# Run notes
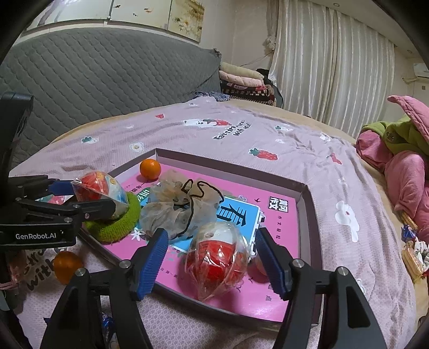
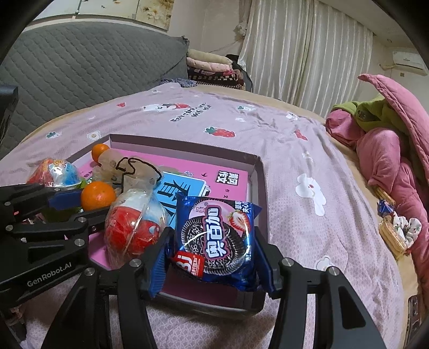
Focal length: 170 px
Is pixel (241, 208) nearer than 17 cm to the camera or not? Yes.
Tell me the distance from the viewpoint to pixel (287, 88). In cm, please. 202.3 cm.
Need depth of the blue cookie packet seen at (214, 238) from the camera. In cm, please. 9.5 cm.
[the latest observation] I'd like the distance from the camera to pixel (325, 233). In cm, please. 17.9 cm.
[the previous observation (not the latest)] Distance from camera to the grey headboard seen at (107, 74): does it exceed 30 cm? Yes.
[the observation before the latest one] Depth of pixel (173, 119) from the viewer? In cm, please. 57.7 cm.
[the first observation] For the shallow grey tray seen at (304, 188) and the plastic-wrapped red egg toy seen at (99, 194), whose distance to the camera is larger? The shallow grey tray.
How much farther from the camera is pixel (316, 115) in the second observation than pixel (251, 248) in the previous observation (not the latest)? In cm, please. 94.3 cm.
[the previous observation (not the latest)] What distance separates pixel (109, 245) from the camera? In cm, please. 15.2 cm.
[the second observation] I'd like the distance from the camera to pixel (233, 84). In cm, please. 159.4 cm.
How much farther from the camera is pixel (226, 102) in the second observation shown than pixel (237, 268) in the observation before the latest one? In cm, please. 58.0 cm.
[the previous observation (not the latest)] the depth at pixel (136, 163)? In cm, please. 28.5 cm.
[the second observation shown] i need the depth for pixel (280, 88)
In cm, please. 207.4 cm.
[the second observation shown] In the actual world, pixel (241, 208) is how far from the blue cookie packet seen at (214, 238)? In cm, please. 2.9 cm.
